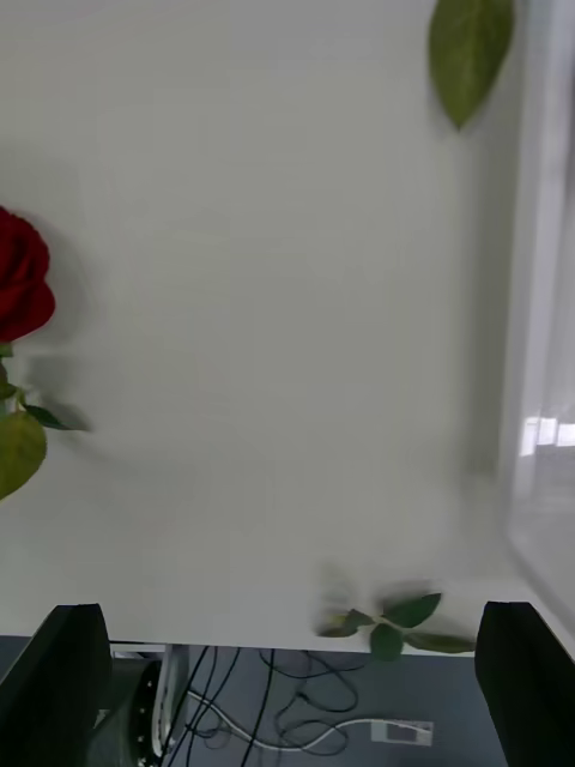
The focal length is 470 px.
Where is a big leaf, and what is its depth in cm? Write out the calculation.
Pixel: (466, 49)
Opposite edges: (430, 64), (501, 64)
Size in pixels = 501 - 430 = 71 px
Actual size ≈ 3.5 cm
Depth = focal length × actual size / size in pixels = 470 × 3.5 / 71 = 23.2 cm
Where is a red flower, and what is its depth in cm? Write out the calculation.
Pixel: (24, 300)
Opposite edges: (27, 223), (27, 333)
Size in pixels = 333 - 223 = 110 px
Actual size ≈ 7.1 cm
Depth = focal length × actual size / size in pixels = 470 × 7.1 / 110 = 30.3 cm
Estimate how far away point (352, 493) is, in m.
0.368
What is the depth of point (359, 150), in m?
0.268
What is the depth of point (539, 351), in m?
0.263
